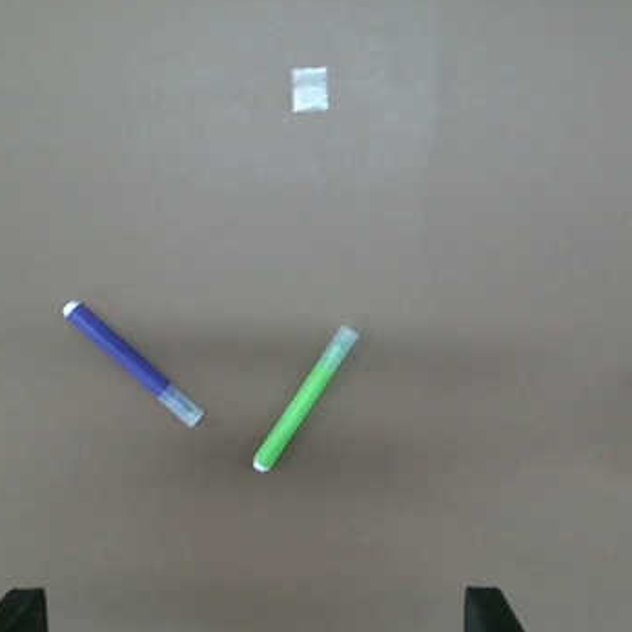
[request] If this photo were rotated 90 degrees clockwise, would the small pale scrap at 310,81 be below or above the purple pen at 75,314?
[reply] below
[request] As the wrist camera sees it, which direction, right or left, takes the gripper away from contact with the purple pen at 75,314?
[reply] right
